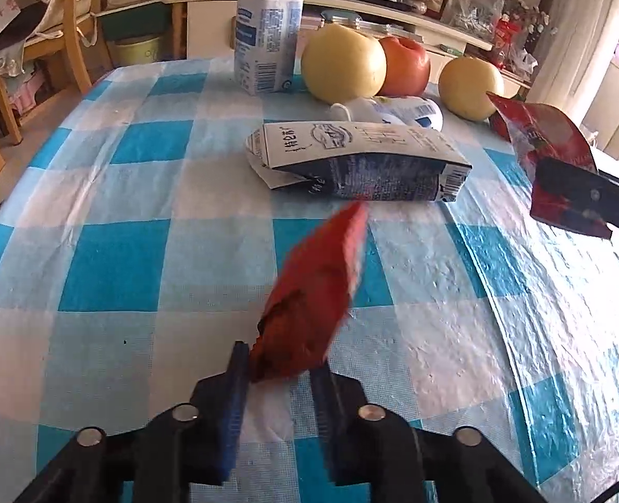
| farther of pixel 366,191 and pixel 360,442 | Pixel 366,191. |
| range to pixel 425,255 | 178 mm. |
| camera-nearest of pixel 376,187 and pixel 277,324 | Pixel 277,324. |
